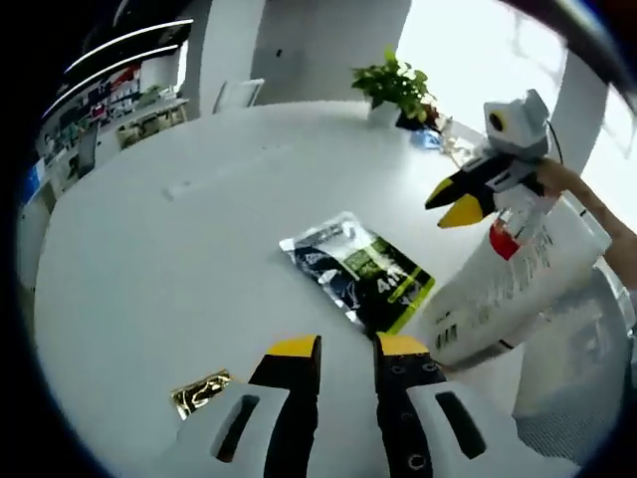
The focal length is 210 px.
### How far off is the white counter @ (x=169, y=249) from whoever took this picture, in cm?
Looks like 19.9 centimetres.

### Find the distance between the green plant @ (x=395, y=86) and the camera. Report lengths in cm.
Approximately 65.6 centimetres.

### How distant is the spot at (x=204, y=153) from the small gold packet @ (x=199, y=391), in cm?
Somewhere around 47.3 centimetres.

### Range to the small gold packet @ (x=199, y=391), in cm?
About 11.2 centimetres from the camera.

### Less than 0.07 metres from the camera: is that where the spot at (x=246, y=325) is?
no

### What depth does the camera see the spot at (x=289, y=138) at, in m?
It's roughly 0.494 metres from the lens.

